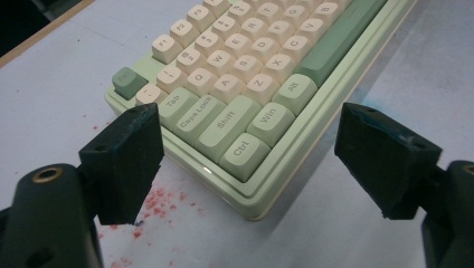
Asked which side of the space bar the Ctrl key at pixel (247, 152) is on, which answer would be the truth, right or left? left
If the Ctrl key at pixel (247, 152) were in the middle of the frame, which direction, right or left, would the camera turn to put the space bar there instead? right
